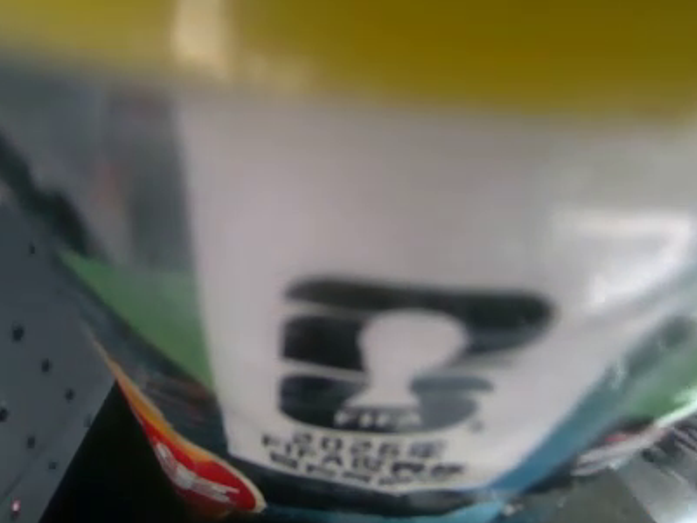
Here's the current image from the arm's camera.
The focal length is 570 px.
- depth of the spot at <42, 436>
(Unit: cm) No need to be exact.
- Relative to the camera, the spot at <42, 436> sits at a depth of 24 cm.
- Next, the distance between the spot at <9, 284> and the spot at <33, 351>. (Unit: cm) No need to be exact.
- The estimated distance from the spot at <33, 351> to the spot at <9, 284> is 4 cm.
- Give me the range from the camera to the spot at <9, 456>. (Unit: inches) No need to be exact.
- The range from the camera to the spot at <9, 456> is 9 in.
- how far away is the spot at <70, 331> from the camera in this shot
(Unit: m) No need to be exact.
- Seen from the camera, the spot at <70, 331> lies at a depth of 0.23 m.
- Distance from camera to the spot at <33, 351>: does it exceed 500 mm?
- no
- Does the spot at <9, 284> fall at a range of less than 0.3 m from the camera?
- yes
